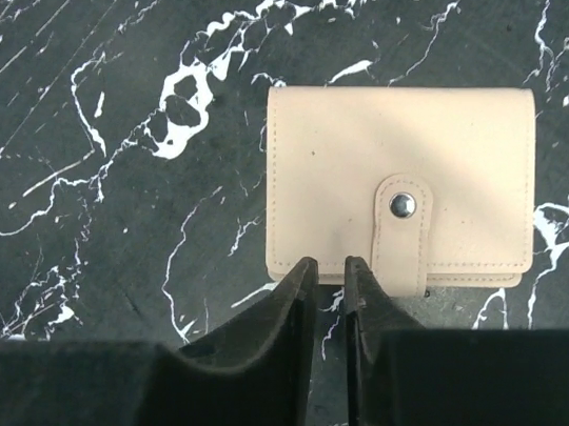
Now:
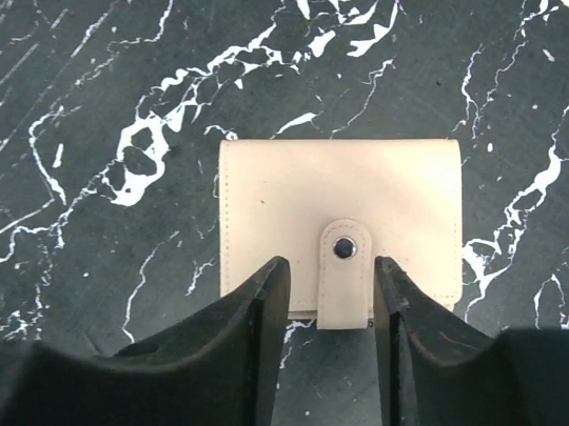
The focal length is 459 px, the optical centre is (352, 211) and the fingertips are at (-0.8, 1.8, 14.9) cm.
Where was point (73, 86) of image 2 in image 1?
[116, 31]
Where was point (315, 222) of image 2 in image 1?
[370, 177]
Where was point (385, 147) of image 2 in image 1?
[449, 97]
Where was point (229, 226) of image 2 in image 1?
[276, 179]
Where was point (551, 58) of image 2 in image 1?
out of view
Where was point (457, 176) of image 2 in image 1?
[531, 130]
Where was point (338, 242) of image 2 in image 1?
[395, 199]
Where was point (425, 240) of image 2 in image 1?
[492, 201]
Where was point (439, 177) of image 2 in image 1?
[510, 131]
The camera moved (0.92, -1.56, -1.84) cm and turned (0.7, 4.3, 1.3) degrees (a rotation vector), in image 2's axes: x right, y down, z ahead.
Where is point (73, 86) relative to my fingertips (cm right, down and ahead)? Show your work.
Same point in image 1: (116, 31)
Lens distortion: small
Corrected for the turn = (116, 31) rotated by (-0.7, -4.3, -1.3) degrees = (68, 36)
Parallax in y = 36 − 86 = -50 px
Pixels from centre = 36 − 211 = -175 px
Depth = (focal length × move down − pixels from centre × move ahead) / parallax = (459 × (-1.56) − (-175) × (-1.84)) / (-50) = (-716.04 − 322) / (-50) = -1038.04 / (-50) = 20.8 cm
Right of the camera ≈ -12.8 cm
Down from the camera ≈ -5.8 cm
From the fingertips = (right, down, depth) − fingertips = (-12.8, -5.8, 20.8) − (-0.8, 1.8, 14.9) = (-12.0, -7.6, 5.9) cm
Between the fingers? no
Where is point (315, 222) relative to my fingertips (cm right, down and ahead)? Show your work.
Same point in image 1: (370, 177)
Lens distortion: small
Corrected for the turn = (370, 177) rotated by (-0.7, -4.3, -1.3) degrees = (335, 183)
Parallax in y = 183 − 222 = -39 px
Pixels from centre = 183 − 211 = -28 px
Depth = (focal length × move down − pixels from centre × move ahead) / parallax = (459 × (-1.56) − (-28) × (-1.84)) / (-39) = (-716.04 − 51.52) / (-39) = -767.56 / (-39) = 19.7 cm
Right of the camera = (x − centre x) × depth / focal length = (315 − 352) × 19.7 / 459 = -1.6 cm
Down from the camera = (y − centre y) × depth / focal length = (222 − 211) × 19.7 / 459 = 0.5 cm
From the fingertips = (right, down, depth) − fingertips = (-1.6, 0.5, 19.7) − (-0.8, 1.8, 14.9) = (-0.8, -1.3, 4.8) cm
Between the fingers? no
